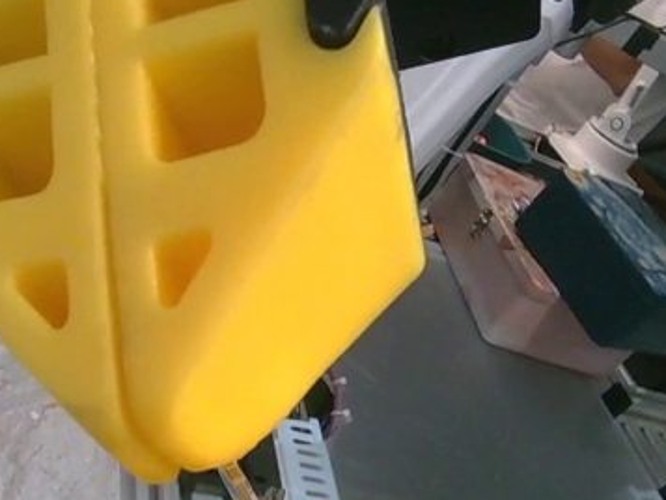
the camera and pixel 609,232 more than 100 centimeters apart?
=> no
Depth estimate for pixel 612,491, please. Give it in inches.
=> about 27.7 inches
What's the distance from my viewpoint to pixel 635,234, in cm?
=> about 73.4 centimeters
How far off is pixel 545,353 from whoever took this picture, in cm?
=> about 78.2 centimeters
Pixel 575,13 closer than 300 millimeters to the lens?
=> no
